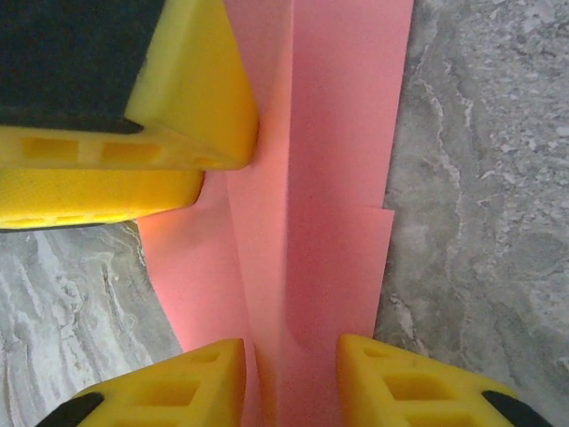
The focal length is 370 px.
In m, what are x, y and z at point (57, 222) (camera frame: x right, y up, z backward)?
(-0.070, -0.003, -0.112)

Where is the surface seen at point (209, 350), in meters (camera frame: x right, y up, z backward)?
(-0.017, -0.031, -0.083)

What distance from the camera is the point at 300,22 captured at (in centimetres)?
11.6

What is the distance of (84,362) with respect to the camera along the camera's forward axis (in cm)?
12.6

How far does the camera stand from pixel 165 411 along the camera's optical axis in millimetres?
59

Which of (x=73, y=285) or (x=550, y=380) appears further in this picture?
(x=73, y=285)

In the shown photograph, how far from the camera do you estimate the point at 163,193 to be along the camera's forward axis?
0.379 ft

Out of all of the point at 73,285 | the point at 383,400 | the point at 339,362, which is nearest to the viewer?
the point at 383,400

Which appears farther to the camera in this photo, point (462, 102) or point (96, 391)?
point (462, 102)

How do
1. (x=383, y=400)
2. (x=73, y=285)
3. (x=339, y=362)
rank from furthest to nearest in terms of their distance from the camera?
(x=73, y=285) → (x=339, y=362) → (x=383, y=400)

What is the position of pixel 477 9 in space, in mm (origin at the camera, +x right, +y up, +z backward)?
(58, 61, -108)

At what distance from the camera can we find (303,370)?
0.095 meters

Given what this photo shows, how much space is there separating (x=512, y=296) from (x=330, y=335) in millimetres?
46

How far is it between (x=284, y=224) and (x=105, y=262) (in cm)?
7.5

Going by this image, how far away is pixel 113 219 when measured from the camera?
0.397 feet

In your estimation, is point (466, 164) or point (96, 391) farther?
point (466, 164)

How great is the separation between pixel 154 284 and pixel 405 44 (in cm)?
11.2

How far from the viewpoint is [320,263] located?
0.100 m

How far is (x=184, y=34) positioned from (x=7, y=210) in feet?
0.236

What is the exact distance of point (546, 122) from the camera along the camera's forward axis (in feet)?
0.306

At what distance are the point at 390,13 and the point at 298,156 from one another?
5.5 centimetres

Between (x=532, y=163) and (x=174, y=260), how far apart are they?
0.353ft

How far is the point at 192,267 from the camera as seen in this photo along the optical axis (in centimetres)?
11.7
